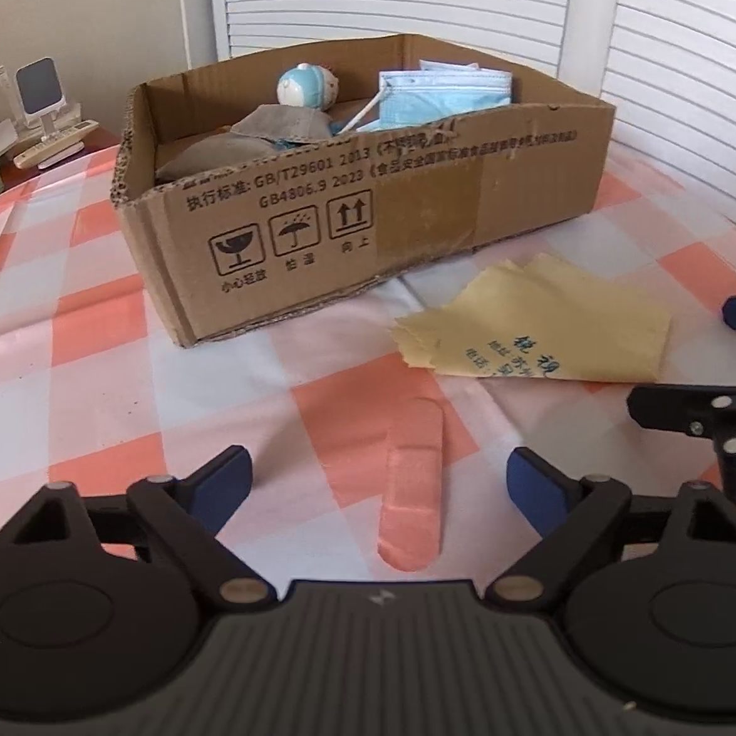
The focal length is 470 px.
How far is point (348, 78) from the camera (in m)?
0.38
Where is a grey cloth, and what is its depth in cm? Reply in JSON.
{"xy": [267, 129], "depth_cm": 27.7}
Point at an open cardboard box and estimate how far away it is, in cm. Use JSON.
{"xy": [386, 222], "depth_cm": 20.0}
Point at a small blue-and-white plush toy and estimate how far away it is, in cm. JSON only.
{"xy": [305, 88], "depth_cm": 32.7}
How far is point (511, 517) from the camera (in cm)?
14.7
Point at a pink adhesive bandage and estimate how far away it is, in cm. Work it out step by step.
Location: (411, 485)
Opposite edges: (385, 482), (443, 487)
Size in pixels = sqrt((443 - 385)**2 + (487 - 482)**2) = 58 px
Real size ~ 2.0 cm
Distance = focal length * real size / size in pixels = 470 * 2.0 / 58 = 16.2 cm
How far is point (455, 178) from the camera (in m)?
0.20
